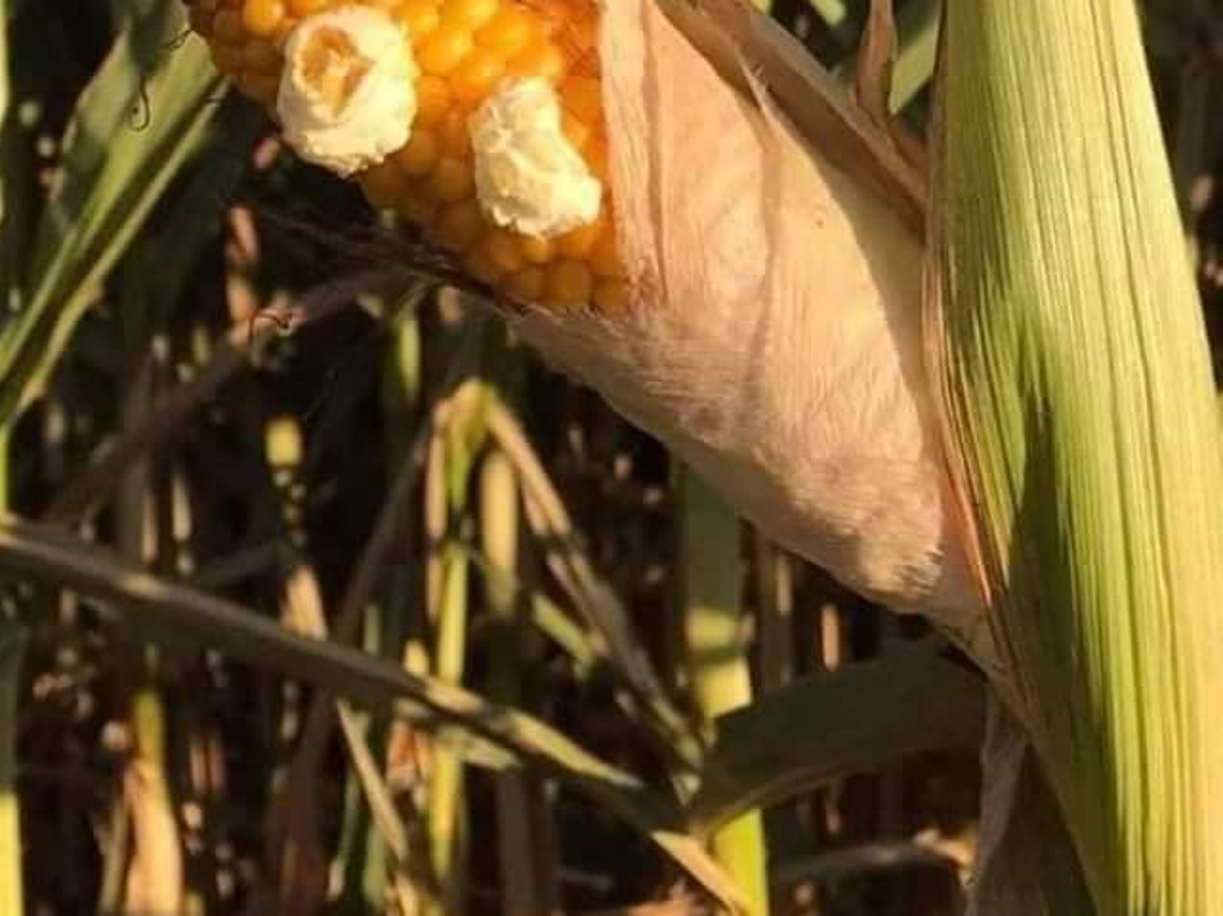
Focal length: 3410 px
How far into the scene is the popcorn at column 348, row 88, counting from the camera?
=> Approx. 43.5 cm
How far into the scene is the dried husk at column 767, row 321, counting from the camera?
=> Approx. 45.5 cm
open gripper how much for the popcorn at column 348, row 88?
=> Approx. 1.8 cm
